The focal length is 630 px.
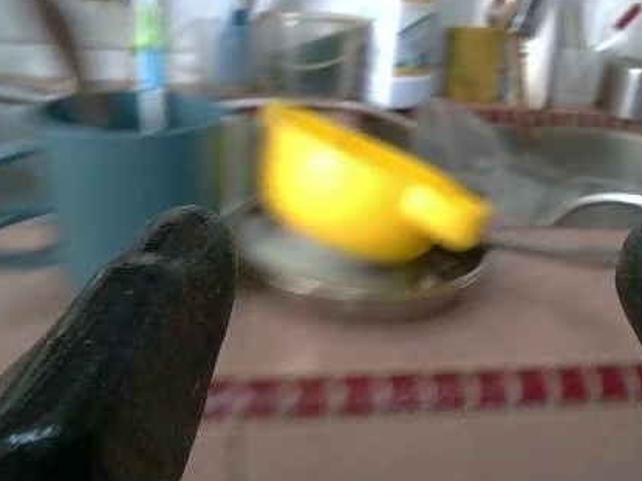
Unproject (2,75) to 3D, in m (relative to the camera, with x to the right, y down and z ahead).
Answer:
(-0.356, -0.187, 0.724)

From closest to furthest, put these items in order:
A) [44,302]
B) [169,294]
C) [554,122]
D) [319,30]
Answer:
1. [169,294]
2. [44,302]
3. [319,30]
4. [554,122]

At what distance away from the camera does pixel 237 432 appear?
259 millimetres

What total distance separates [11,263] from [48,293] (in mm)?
33

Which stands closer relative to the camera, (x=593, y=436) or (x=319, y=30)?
(x=593, y=436)

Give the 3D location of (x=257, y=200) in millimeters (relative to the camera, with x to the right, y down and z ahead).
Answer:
(-33, -22, 333)

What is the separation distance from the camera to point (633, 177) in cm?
72.0

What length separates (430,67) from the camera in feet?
2.270

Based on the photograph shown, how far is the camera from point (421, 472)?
0.912ft

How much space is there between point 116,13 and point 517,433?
640mm

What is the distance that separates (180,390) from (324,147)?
205mm

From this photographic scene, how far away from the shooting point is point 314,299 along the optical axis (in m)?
0.307

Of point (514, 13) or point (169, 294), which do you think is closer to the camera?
point (169, 294)

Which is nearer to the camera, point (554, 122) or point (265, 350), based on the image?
point (265, 350)

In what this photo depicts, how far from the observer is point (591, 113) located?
29.21 inches

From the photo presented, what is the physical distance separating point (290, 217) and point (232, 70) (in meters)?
0.438

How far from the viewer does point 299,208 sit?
0.289 metres

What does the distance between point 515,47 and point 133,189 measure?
579 mm

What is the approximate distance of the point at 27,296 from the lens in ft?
1.030

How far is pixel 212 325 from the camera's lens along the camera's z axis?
9.3cm

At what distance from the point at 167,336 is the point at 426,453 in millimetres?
223

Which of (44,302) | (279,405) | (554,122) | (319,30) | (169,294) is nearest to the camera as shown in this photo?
(169,294)

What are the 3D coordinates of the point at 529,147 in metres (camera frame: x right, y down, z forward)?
(0.252, -0.112, 0.727)
